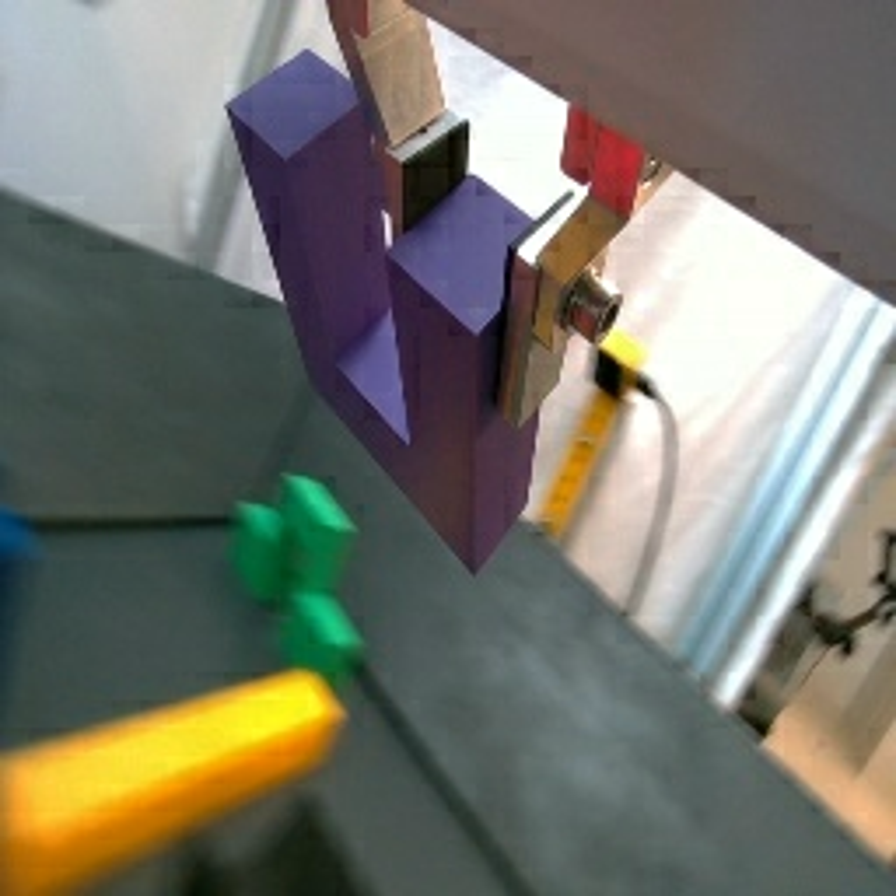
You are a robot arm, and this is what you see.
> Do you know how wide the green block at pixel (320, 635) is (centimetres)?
6.6
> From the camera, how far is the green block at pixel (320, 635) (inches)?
17.8
